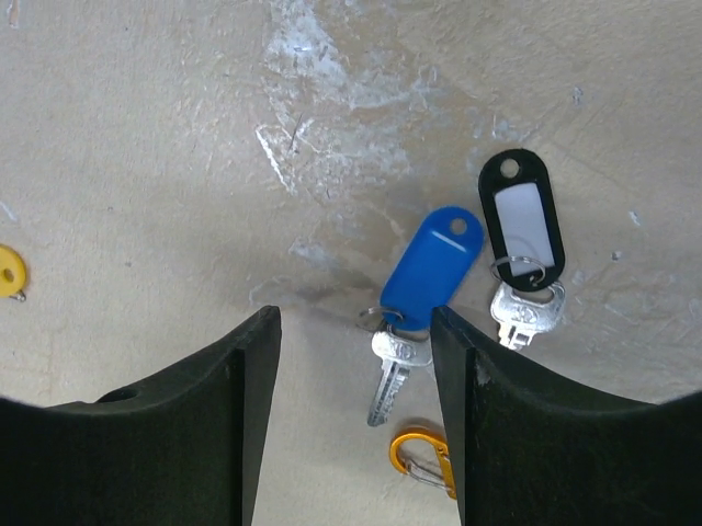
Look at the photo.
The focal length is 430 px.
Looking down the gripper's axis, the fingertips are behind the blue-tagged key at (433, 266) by 1.3 centimeters.
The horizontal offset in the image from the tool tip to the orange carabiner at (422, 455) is 2.8 centimeters right.
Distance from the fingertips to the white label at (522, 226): 6.4 centimeters.
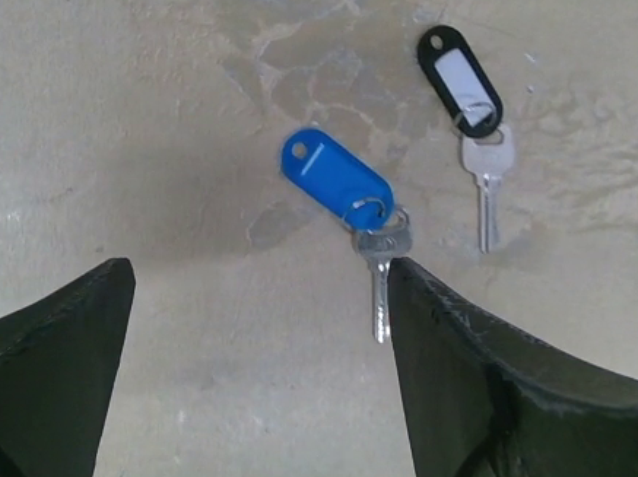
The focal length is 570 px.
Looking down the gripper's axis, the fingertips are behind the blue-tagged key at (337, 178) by 6.0 centimeters.
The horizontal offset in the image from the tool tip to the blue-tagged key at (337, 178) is 2.6 centimeters right.
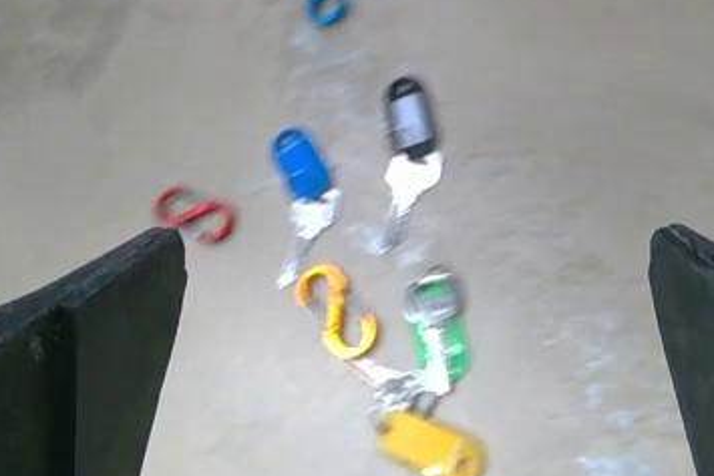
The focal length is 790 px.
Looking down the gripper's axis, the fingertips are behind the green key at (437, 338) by 8.0 centimeters.
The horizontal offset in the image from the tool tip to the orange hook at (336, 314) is 3.9 centimeters left.
